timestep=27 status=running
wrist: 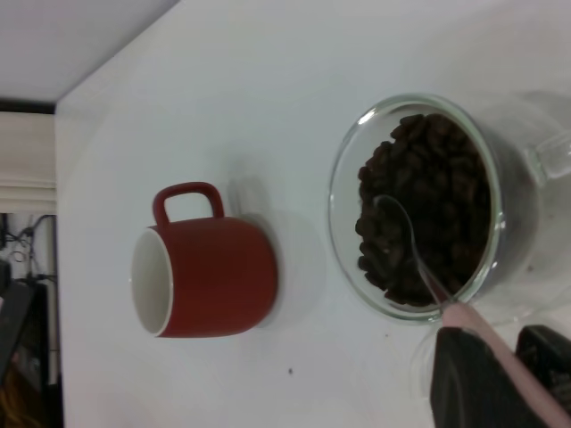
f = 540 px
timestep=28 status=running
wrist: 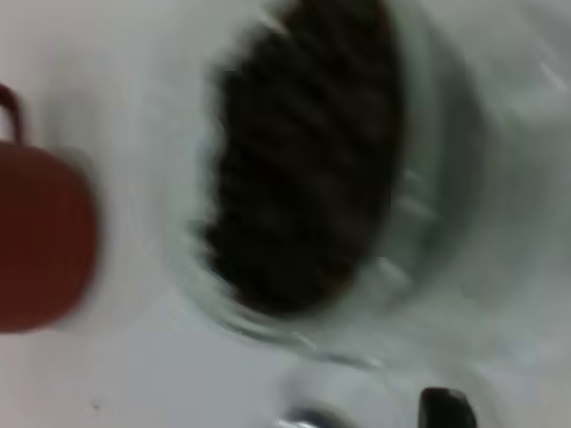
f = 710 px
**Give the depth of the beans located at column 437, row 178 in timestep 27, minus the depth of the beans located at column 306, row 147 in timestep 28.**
49 mm

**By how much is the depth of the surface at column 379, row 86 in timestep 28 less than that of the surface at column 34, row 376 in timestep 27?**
1270 mm

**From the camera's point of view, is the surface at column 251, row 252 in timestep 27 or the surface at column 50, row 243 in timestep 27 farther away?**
The surface at column 50, row 243 in timestep 27

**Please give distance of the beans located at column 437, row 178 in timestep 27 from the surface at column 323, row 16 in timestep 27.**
204 mm

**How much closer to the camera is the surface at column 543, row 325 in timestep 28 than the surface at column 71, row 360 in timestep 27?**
716 mm

